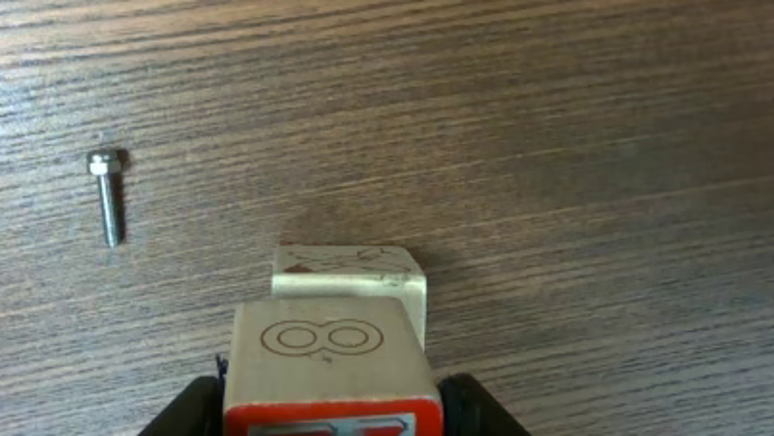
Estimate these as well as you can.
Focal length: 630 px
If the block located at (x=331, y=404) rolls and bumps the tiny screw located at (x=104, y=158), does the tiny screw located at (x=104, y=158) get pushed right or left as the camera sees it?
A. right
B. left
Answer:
B. left
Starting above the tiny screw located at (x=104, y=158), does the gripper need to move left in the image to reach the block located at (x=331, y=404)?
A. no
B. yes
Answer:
A. no
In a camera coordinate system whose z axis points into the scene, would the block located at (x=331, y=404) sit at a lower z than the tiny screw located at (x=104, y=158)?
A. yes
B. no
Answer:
A. yes
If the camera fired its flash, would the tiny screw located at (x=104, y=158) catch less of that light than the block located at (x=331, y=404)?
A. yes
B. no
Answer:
A. yes
